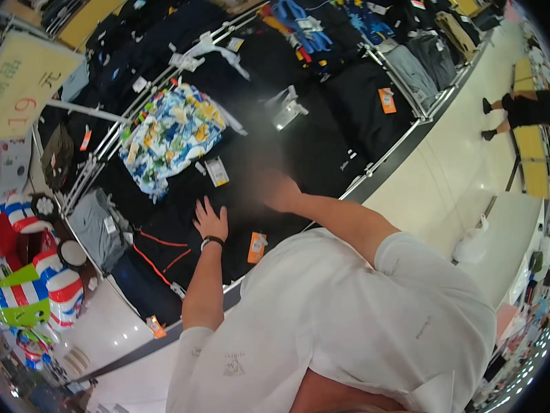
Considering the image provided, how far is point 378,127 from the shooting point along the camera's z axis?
2.278 feet

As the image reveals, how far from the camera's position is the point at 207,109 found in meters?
0.60

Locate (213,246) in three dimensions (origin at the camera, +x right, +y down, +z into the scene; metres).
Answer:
(-0.167, 0.109, 0.555)

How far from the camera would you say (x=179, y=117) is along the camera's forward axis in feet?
1.76

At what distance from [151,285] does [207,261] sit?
1.519ft

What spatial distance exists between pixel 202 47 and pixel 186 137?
12.66 inches

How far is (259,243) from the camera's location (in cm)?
67.6

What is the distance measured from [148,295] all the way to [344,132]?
3.339 ft

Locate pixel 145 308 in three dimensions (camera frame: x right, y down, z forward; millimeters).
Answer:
(-549, 449, 712)

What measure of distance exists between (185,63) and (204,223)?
20.74 inches

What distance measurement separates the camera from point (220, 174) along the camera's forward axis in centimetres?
62.4

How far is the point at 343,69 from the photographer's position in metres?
0.63

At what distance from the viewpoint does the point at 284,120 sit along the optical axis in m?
0.55

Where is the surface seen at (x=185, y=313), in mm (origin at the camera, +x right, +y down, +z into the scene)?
(-185, 228, 378)

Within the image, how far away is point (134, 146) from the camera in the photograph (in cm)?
56.1

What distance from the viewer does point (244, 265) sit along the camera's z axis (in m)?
0.66
